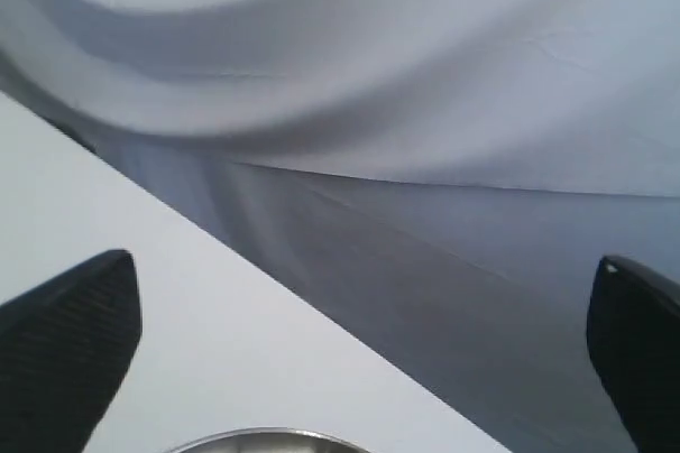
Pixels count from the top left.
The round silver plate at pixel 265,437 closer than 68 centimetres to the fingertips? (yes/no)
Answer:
Yes.
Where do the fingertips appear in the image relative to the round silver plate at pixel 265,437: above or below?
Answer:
Above.
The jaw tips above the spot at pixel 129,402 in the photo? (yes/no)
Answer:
Yes.
